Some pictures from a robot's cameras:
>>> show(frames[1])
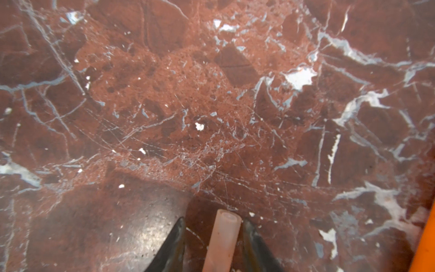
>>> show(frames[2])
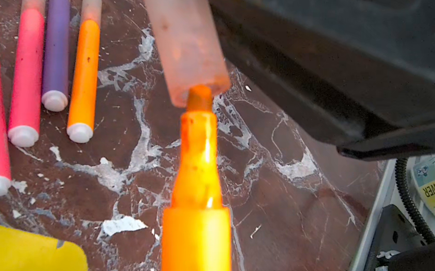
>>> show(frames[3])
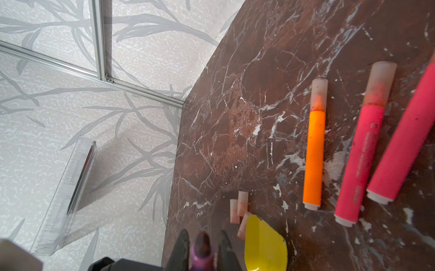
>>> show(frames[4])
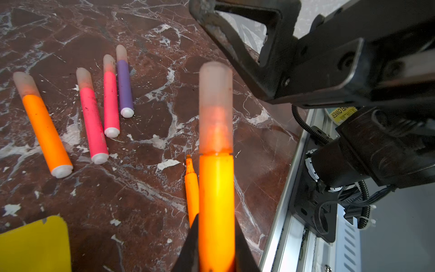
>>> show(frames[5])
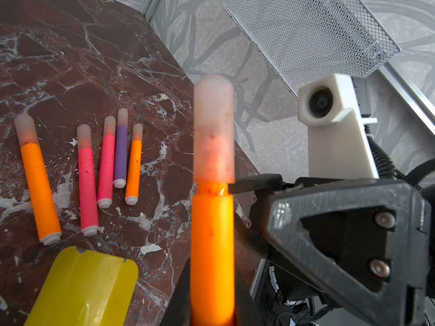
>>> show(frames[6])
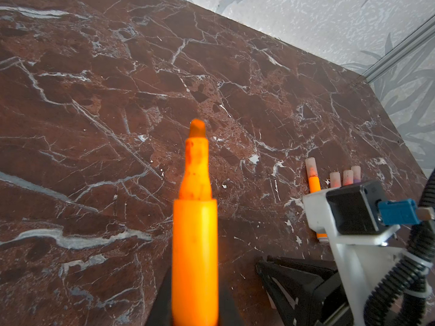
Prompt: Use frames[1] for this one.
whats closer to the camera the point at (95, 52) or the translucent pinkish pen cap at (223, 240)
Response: the translucent pinkish pen cap at (223, 240)

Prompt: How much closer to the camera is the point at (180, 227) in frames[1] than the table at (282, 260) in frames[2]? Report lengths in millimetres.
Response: 161 millimetres

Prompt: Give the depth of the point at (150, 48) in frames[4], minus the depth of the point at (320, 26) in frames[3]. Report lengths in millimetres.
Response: 50 millimetres

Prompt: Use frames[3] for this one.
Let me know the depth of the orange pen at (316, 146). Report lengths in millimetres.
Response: about 201 millimetres

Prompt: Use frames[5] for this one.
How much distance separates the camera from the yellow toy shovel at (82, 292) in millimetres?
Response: about 163 millimetres

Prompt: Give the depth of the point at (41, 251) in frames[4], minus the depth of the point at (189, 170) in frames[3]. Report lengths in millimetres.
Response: -473 millimetres

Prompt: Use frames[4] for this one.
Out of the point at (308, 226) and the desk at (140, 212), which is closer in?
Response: the desk at (140, 212)

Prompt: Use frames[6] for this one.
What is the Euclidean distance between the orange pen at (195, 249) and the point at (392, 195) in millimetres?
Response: about 557 millimetres

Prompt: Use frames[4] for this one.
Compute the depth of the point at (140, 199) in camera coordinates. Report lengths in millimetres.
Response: about 166 millimetres

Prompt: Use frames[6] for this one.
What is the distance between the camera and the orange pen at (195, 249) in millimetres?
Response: about 63 millimetres

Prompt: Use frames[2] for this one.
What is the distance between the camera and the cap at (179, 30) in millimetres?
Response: about 78 millimetres

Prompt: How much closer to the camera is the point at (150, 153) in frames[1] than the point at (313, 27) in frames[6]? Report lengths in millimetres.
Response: 508 millimetres

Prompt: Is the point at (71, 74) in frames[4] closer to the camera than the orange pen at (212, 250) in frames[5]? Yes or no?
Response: no

